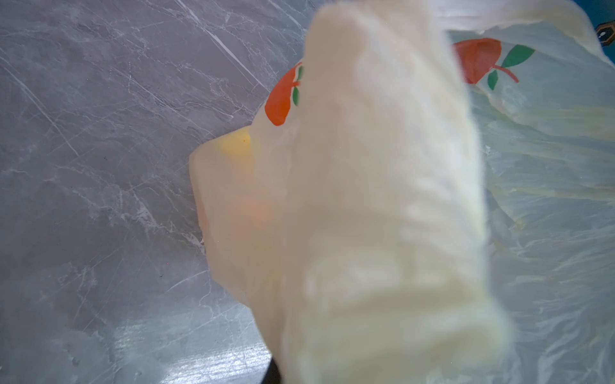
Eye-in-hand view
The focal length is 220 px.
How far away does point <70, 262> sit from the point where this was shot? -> 213 mm
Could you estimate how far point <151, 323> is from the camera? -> 220 mm
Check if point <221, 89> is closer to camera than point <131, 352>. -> nope
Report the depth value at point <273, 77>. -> 323 mm
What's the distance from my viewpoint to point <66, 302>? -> 206 mm
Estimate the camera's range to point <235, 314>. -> 241 mm
